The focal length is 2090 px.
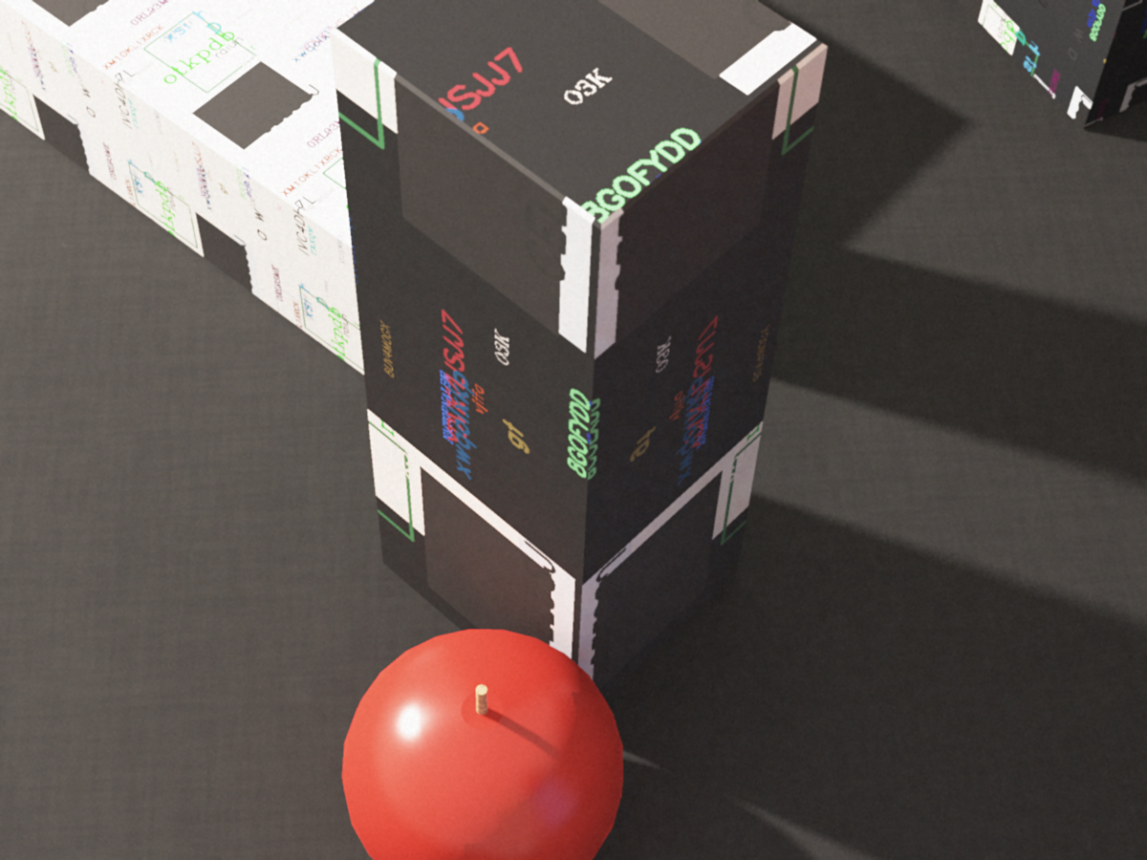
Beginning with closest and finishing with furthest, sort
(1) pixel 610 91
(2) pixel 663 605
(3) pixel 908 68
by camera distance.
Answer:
(1) pixel 610 91 → (2) pixel 663 605 → (3) pixel 908 68

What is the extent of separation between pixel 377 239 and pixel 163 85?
0.562 feet

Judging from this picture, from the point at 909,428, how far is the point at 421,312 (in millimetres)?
200

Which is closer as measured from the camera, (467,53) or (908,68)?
(467,53)

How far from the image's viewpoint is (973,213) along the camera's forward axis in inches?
25.74

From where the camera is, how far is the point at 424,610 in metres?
0.569

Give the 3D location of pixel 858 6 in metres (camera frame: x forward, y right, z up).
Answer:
(0.705, 0.096, 0.143)

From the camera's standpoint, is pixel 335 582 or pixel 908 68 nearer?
pixel 335 582

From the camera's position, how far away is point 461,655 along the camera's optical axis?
0.494 m

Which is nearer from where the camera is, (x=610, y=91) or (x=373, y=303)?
(x=610, y=91)

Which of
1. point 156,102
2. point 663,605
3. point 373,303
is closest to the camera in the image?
point 373,303

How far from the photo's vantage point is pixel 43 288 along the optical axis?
2.062ft

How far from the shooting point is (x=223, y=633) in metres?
0.563

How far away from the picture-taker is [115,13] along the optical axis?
24.04 inches

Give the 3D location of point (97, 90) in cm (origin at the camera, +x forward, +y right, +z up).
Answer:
(60.9, -13.9, 9.9)

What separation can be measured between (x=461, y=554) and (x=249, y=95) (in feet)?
0.510

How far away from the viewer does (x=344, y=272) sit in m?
0.577

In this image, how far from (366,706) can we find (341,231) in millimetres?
139

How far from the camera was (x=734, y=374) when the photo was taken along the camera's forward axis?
1.576 feet

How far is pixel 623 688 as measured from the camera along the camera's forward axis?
1.826ft

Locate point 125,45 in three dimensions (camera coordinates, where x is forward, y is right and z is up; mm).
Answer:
(603, -130, 111)

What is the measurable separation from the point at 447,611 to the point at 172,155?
0.517 ft

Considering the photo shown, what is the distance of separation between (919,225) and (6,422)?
283 millimetres
